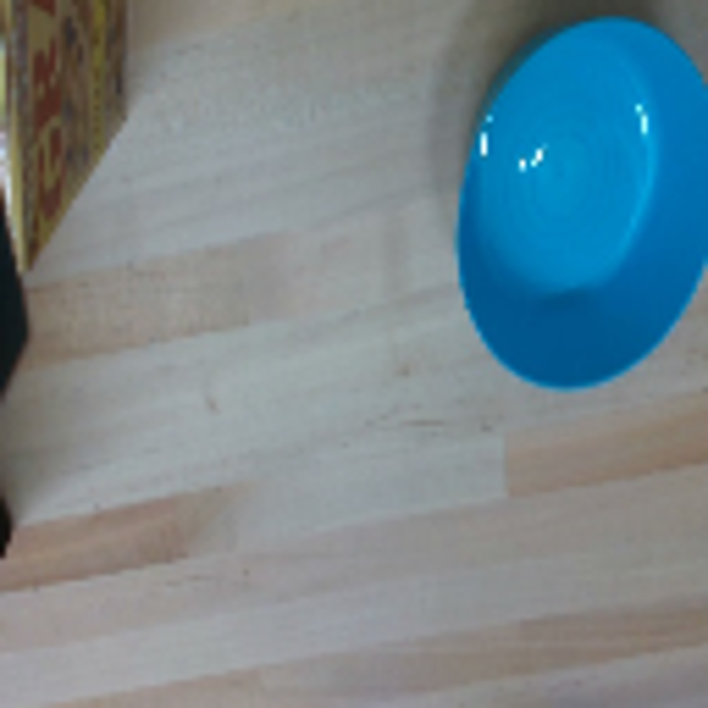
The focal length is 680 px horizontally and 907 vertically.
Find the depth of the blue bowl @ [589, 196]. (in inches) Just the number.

13.2

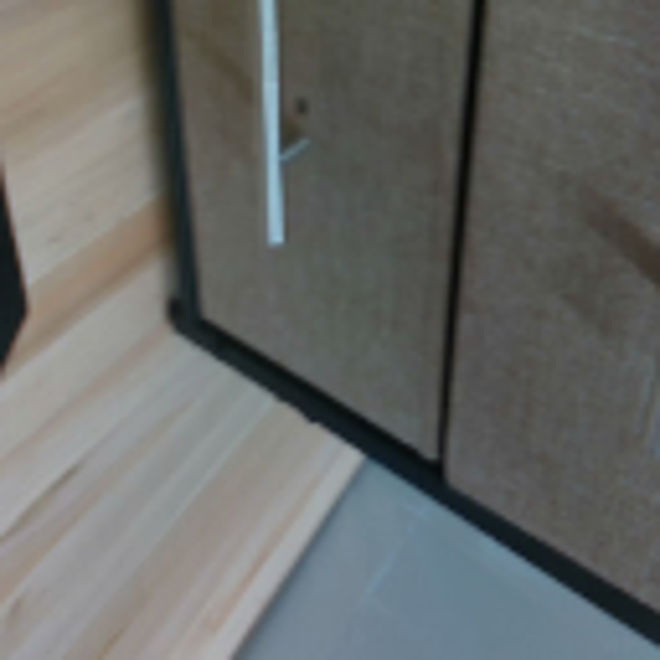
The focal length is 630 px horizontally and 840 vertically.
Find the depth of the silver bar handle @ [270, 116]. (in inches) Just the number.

14.9

